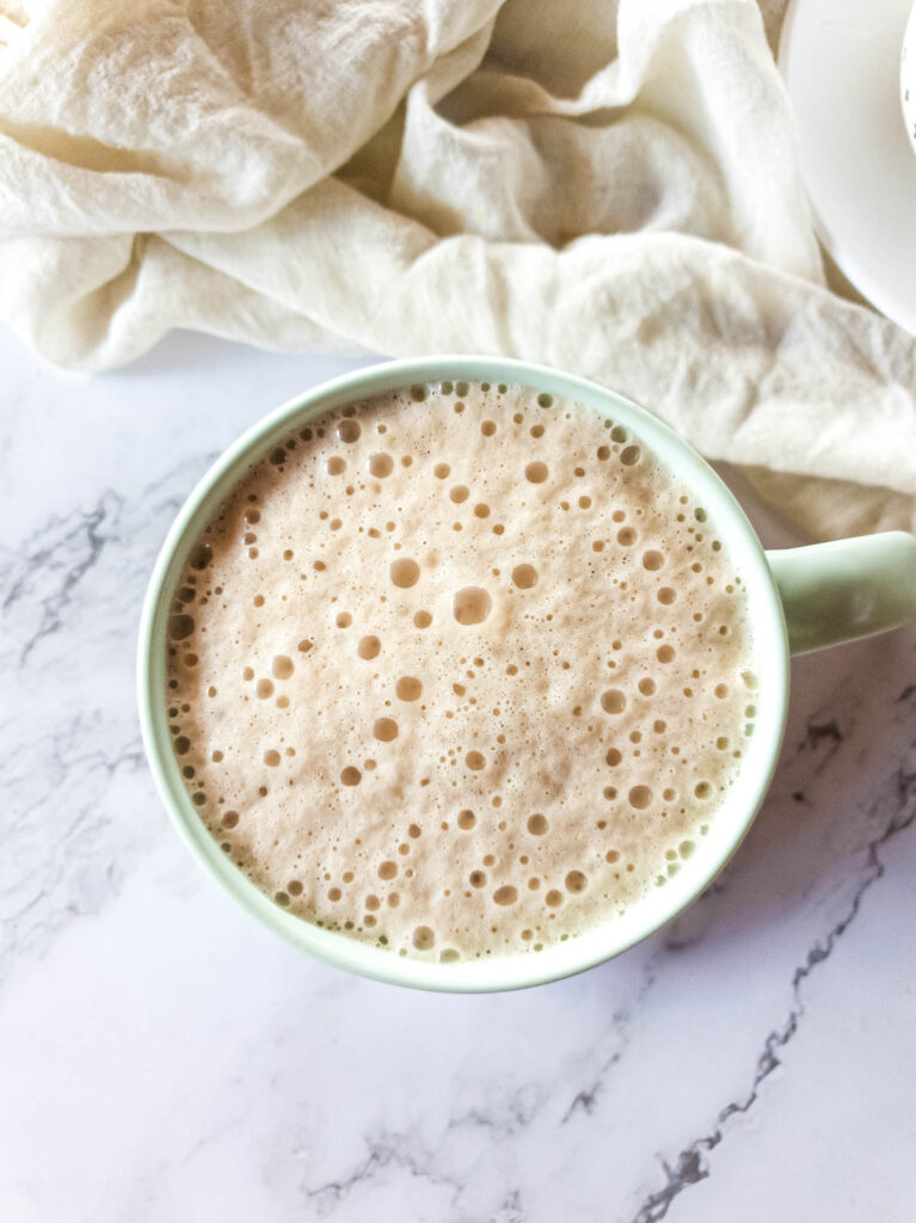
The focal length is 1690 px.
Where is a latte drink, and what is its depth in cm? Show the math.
Pixel: (459, 670)
Edge pixels: (170, 705), (752, 641)
Span in pixels = √((752 - 170)² + (705 - 641)²) = 586 px
Physical span ≈ 8.0 cm
Depth = focal length × physical span / span in pixels = 1690 × 8.0 / 586 = 23.1 cm
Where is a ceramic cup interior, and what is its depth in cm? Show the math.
Pixel: (603, 933)
Edge pixels: (163, 552), (760, 801)
Span in pixels = √((760 - 163)² + (801 - 552)²) = 647 px
Physical span ≈ 8.8 cm
Depth = focal length × physical span / span in pixels = 1690 × 8.8 / 647 = 23.0 cm
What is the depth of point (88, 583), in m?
0.28
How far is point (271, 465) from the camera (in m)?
0.24
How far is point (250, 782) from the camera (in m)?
0.23
